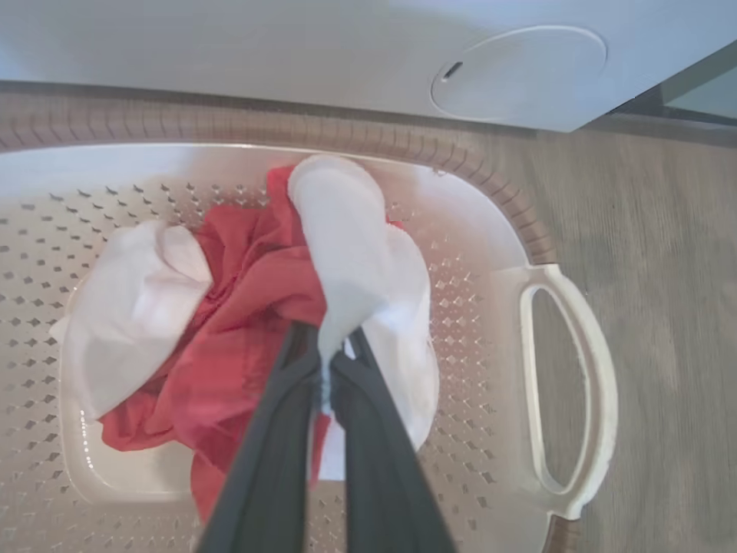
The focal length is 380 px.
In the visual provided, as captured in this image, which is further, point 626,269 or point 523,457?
point 626,269

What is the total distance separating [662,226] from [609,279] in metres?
0.102

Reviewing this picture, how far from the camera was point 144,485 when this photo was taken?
248 millimetres

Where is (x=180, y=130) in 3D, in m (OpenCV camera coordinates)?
(-0.084, -0.065, 0.160)

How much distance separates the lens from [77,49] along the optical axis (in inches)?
8.29

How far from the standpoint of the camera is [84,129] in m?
0.149

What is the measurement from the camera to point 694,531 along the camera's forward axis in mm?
401

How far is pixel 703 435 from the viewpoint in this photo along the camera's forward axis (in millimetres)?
415

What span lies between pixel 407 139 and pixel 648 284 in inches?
14.37

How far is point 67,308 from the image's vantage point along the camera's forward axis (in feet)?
0.755

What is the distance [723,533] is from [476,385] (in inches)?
16.61

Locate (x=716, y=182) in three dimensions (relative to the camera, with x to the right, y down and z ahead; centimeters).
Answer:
(41.3, -11.2, 46.3)

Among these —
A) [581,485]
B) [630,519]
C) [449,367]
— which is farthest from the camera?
[630,519]

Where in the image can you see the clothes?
(348,253)

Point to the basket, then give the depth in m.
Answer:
[540,253], 0.187 m

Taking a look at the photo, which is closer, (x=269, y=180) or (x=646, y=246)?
(x=269, y=180)

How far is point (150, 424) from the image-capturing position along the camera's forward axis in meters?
0.201

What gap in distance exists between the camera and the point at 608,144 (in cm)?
41.9
